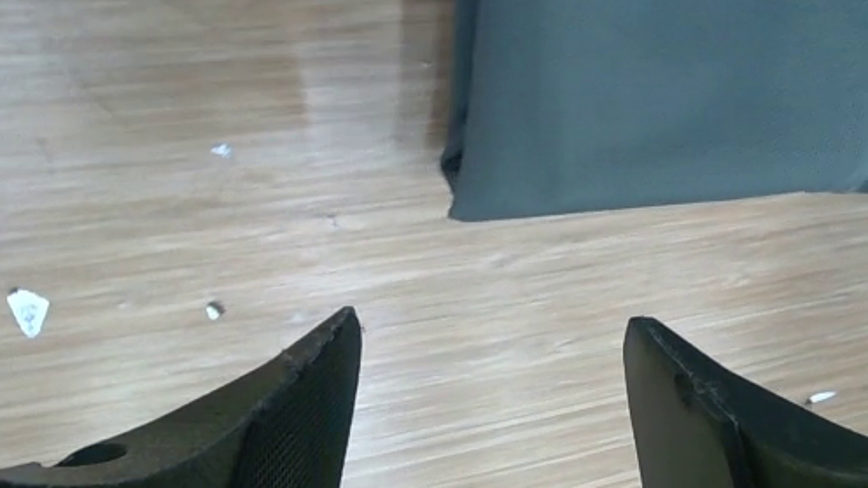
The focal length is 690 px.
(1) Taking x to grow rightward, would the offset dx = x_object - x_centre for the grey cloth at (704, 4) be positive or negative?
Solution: Positive.
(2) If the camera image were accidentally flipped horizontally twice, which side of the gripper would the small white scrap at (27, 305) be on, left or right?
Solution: Left.
